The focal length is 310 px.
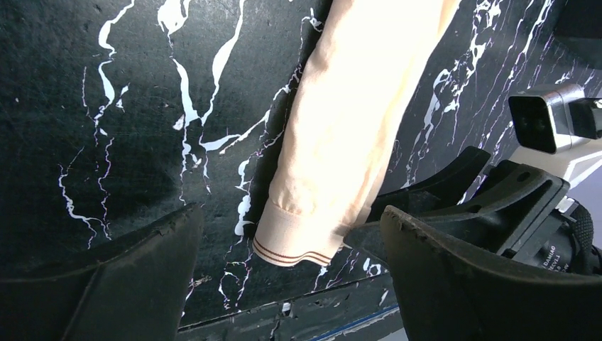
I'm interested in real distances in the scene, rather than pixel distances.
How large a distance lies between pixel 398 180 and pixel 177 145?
0.204 meters

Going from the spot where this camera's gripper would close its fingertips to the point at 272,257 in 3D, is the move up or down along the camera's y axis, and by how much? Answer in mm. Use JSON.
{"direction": "down", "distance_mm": 35}

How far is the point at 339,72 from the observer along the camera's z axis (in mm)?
171

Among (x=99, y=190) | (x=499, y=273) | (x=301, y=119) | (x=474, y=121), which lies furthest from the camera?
(x=474, y=121)

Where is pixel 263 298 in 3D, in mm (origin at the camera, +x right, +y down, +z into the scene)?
(-25, 97, 238)

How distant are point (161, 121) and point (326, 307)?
0.803ft

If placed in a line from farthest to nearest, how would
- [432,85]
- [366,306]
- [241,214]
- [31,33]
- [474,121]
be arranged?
[366,306] > [474,121] > [432,85] > [241,214] > [31,33]

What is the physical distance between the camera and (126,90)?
128mm

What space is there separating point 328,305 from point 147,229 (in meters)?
0.242

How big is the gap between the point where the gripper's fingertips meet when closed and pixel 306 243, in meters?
0.054

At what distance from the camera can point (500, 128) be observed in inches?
14.60

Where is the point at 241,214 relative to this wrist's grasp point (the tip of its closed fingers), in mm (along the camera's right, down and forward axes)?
(-32, 8, 42)

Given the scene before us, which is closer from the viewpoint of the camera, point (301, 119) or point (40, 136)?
point (40, 136)

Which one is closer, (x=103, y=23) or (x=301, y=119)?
(x=103, y=23)

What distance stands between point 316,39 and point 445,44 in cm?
13.1

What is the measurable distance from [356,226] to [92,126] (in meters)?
0.166

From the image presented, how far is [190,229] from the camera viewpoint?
133mm

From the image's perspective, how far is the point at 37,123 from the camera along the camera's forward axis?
11.6 cm

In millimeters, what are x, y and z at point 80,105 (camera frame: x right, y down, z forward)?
(-86, -27, 121)

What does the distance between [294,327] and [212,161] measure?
0.197 m

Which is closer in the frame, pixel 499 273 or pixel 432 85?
pixel 499 273

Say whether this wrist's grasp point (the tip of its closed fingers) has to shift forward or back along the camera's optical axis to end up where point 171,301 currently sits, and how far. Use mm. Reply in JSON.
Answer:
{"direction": "back", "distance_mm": 37}

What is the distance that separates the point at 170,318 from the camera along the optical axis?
112 mm

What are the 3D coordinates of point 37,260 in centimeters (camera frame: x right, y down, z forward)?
(-11.5, 3.9, 13.5)

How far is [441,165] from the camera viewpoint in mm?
320

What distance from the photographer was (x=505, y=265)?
0.077 metres

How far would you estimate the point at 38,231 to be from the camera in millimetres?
131
